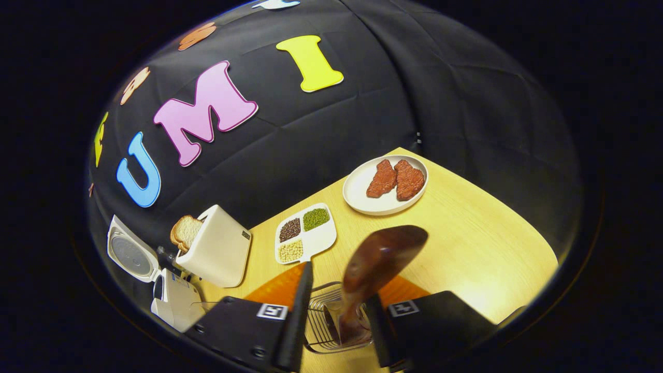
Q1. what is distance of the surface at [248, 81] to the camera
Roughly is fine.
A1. 15 inches

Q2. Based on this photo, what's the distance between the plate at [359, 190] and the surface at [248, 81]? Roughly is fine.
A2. 20 inches

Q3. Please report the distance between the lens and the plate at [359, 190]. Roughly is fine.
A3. 15 inches

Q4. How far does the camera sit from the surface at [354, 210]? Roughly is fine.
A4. 14 inches

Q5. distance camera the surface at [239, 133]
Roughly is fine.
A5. 17 inches

